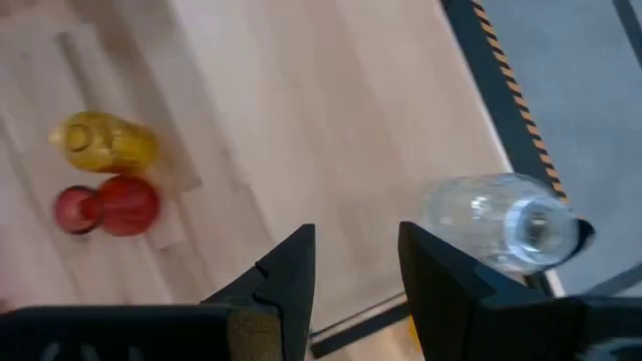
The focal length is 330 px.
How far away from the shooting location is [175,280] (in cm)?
38.6

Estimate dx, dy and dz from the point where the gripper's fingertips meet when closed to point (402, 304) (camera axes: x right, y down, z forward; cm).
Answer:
(4.3, 6.9, 12.3)

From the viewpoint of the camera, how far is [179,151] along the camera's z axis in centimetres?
38.9

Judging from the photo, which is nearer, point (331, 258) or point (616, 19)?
point (331, 258)

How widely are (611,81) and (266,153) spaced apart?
164.9 centimetres

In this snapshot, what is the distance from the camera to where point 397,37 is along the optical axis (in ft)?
0.860

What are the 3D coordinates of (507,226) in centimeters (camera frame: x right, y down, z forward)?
(9.8, 2.4, 17.7)

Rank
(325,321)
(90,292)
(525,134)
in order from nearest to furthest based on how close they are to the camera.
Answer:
1. (325,321)
2. (90,292)
3. (525,134)

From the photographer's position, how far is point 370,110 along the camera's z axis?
259mm

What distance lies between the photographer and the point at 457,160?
264 mm

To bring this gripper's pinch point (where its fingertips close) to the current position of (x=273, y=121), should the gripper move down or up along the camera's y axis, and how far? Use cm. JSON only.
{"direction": "up", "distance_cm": 6.5}

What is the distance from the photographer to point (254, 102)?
0.828 feet

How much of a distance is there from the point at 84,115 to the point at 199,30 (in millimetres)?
145

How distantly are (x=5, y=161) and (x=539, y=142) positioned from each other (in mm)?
1513

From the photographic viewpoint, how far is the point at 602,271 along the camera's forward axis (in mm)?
1304

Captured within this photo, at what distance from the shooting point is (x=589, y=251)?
4.274 ft

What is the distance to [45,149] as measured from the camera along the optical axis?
0.377 metres

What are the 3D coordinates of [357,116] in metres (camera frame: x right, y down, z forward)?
(0.024, -0.052, 0.258)

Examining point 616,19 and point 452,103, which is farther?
point 616,19

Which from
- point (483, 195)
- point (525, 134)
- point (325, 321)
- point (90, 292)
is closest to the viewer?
point (483, 195)

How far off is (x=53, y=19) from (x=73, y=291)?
319 millimetres

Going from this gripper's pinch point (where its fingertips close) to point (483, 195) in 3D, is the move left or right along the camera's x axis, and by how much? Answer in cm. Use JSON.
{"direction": "right", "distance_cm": 8.5}

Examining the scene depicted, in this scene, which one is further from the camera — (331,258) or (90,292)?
(90,292)

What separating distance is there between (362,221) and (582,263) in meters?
1.475

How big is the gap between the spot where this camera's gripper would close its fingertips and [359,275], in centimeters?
15.7

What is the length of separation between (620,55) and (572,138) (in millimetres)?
398

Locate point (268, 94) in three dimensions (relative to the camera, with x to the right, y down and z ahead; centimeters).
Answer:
(-4.6, -6.8, 25.3)
